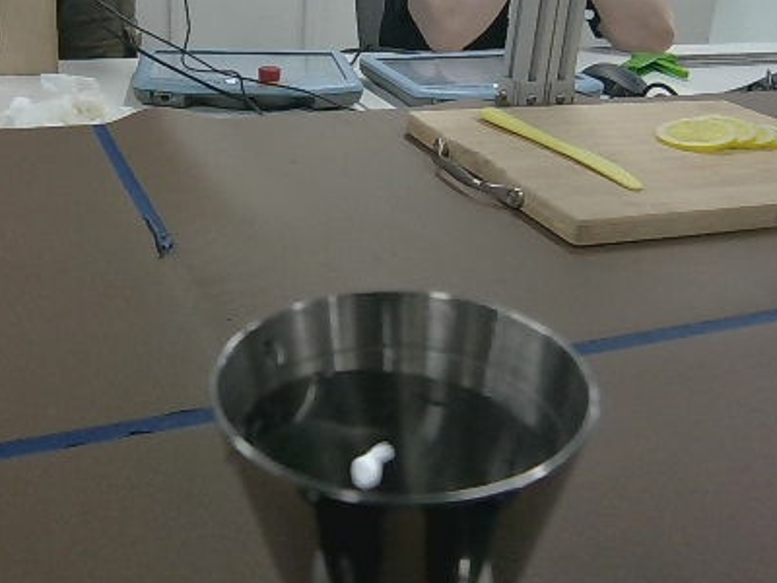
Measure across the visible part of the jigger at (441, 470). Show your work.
Physical size ≈ 6.6 cm
Edge pixels: (236, 470), (566, 470)
Apparent size = 566 − 236 = 330 px
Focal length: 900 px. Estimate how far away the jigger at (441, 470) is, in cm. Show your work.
Depth = focal length × physical size / apparent size = 900 × 6.6 / 330 = 18.0 cm
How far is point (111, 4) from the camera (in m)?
1.639
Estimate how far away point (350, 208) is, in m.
0.574
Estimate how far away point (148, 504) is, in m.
0.306
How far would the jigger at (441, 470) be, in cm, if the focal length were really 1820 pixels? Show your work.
Depth = focal length × physical size / apparent size = 1820 × 6.6 / 330 = 36.4 cm
